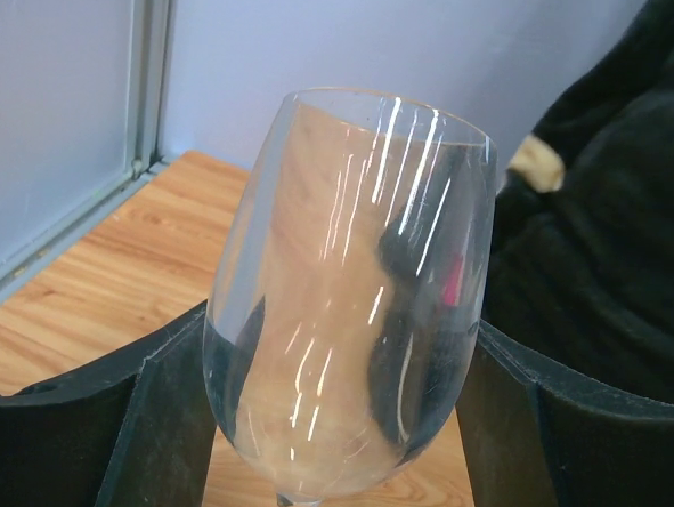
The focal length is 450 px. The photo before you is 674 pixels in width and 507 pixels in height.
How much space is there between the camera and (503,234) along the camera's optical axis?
35.9 centimetres

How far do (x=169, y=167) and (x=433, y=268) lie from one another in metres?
0.473

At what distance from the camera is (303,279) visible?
88 mm

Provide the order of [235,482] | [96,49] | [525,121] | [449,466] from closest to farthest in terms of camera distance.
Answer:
[235,482], [449,466], [96,49], [525,121]

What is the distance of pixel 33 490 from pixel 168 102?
530mm

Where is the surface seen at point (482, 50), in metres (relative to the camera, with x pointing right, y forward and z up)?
(0.144, 0.438, 0.200)

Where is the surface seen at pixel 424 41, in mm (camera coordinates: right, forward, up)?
(88, 442, 211)

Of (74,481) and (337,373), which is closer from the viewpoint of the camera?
(74,481)

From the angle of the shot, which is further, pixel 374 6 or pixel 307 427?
pixel 374 6

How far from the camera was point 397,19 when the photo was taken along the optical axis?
1.432 ft

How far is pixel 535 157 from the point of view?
340 mm

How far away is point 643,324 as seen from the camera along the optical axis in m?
0.268

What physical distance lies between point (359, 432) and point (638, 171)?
0.276 meters

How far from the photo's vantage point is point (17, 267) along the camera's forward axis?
0.390 metres

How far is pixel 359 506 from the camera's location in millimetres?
274

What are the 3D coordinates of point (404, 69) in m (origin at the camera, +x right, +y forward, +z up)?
(0.070, 0.460, 0.190)

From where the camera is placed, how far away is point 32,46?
336 millimetres

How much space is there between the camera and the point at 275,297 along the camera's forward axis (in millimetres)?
89

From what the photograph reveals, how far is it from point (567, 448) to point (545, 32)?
45.4cm

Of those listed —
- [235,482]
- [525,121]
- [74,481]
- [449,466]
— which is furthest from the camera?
[525,121]

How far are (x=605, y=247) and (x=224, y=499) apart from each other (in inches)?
11.10

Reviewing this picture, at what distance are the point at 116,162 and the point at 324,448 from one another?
1.708ft
